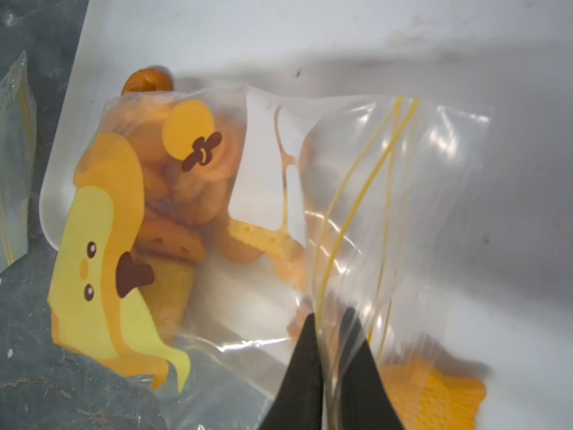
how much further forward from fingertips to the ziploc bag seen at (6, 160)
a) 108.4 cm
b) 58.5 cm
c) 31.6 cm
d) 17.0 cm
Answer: d
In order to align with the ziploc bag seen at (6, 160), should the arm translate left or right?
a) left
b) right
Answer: a
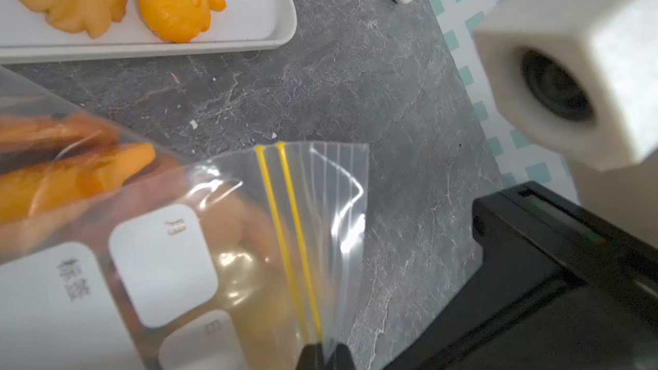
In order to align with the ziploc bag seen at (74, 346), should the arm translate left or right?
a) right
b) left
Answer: b
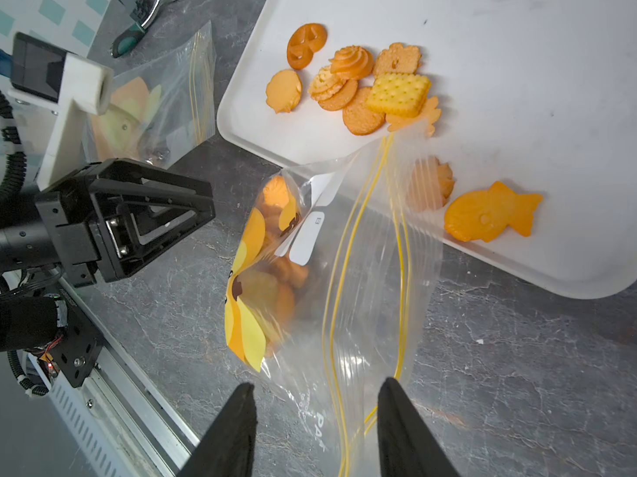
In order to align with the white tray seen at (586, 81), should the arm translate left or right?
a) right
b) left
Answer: a
